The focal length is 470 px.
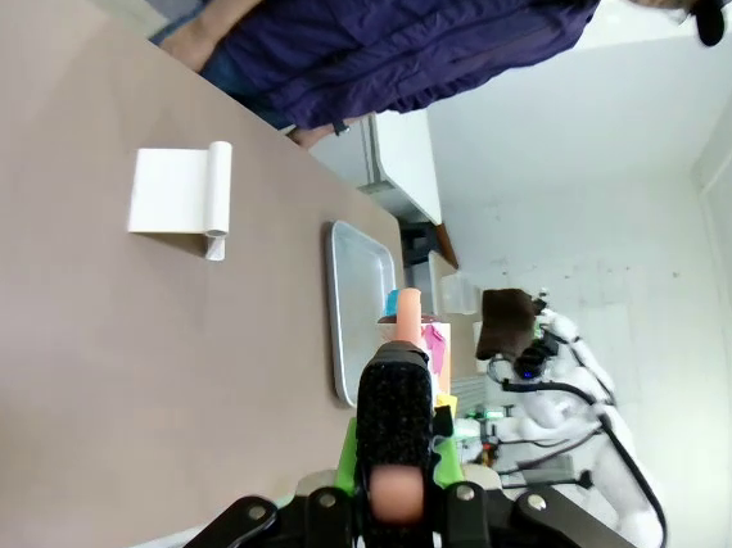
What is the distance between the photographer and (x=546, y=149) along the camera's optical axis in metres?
2.946

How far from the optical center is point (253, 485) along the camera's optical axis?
56.5 centimetres

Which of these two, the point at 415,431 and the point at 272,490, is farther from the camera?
the point at 272,490

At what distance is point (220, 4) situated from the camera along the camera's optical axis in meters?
0.651

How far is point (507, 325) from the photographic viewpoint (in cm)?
89.0

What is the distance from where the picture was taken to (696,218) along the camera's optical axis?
2895 mm

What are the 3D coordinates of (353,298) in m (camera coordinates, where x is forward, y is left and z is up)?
(0.933, 0.024, -0.049)

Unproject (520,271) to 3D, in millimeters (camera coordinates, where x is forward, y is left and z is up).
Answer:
(3452, -1190, 25)

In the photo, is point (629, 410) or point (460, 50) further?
point (629, 410)

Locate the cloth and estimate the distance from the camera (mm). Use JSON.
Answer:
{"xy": [507, 325], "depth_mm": 890}

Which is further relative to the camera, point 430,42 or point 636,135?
point 636,135

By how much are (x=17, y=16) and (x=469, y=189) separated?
135.38 inches

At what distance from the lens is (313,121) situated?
0.885 m

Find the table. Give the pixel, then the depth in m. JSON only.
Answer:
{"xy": [39, 338], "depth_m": 0.343}

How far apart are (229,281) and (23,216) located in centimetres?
30.1

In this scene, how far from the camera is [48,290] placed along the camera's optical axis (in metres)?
0.360

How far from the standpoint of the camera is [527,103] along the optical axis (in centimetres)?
252.9

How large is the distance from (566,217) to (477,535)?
3645 millimetres

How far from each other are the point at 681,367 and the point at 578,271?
1078 millimetres
